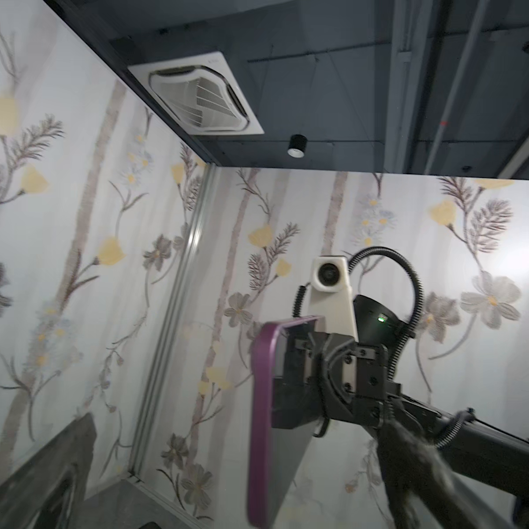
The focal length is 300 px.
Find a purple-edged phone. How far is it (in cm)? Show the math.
Pixel: (277, 390)
Edge pixels: (283, 500), (288, 320)
Span in the image = sqrt((288 - 283)^2 + (500 - 320)^2) = 180 px
Physical span ≈ 8.2 cm
Distance from the camera = focal length * physical span / span in the image = 300 * 8.2 / 180 = 13.7 cm
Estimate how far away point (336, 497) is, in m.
0.698
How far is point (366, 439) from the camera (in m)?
0.697
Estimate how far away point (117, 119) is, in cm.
71.4
